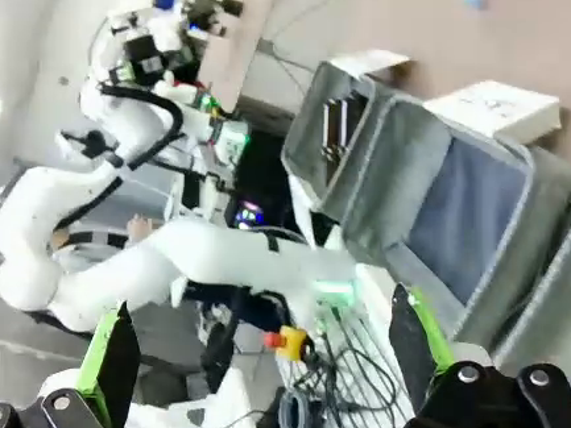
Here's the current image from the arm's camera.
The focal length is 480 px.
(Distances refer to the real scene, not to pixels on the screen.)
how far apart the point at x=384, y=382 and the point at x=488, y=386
27.8 inches
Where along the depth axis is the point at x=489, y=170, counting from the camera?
19.7 inches
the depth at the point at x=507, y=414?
3.5 inches
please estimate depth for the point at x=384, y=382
29.4 inches
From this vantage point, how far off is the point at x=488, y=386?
3.8 inches
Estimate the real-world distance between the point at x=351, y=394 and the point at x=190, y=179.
60.7 inches
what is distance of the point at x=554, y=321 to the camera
12.7 inches
